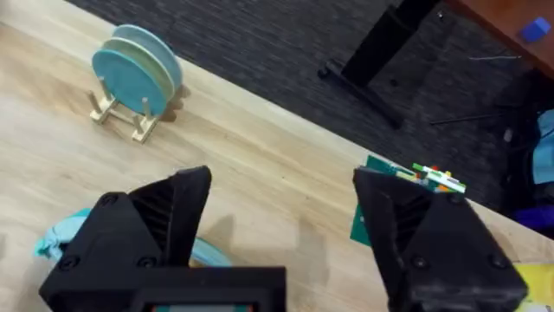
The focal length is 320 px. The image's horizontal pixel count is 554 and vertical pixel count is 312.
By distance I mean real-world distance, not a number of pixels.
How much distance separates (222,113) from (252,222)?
19.1 centimetres

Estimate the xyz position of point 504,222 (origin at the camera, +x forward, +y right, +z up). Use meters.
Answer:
(0.607, 0.429, -0.136)

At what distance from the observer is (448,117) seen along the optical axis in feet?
5.960

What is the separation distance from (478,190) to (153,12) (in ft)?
6.342

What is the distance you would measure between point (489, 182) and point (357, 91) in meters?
0.889

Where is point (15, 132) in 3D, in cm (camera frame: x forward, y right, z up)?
(45.6, -38.4, 2.8)

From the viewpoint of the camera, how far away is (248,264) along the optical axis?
46.9 centimetres

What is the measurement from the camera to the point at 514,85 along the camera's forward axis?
2034 millimetres

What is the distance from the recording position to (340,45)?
5.982 ft

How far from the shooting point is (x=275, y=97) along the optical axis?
1.595 m

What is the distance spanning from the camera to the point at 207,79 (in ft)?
1.844

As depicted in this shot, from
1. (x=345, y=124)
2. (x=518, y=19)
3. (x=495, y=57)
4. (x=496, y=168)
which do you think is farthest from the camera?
(x=495, y=57)

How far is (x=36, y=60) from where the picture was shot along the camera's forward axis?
500 millimetres

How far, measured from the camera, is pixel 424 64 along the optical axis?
1.911m

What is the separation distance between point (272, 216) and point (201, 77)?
272 mm

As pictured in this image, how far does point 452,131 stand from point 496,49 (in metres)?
0.813

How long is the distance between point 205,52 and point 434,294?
1.649 meters

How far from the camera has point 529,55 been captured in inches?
38.53

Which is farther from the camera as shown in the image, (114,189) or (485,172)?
(485,172)

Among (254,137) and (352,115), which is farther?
(352,115)

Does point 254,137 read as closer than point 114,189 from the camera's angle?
No

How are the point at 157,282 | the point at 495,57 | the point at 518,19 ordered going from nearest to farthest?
the point at 157,282 < the point at 518,19 < the point at 495,57

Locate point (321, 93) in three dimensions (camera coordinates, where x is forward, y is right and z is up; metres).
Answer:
(1.668, 0.216, 0.308)
